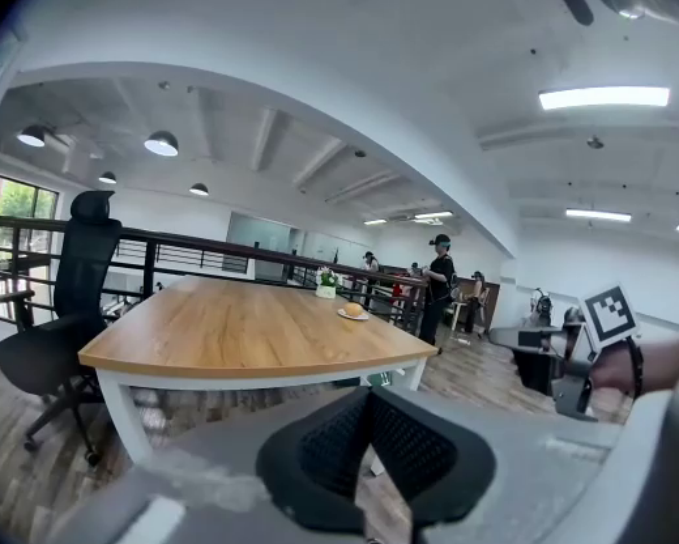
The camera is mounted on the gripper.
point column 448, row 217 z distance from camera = 481 cm
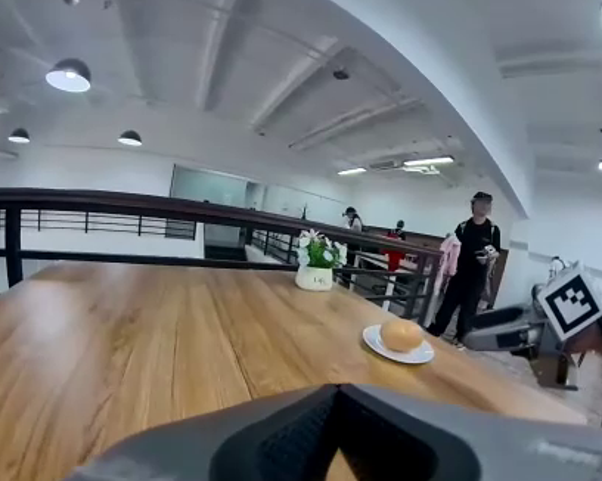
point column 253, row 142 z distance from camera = 612 cm
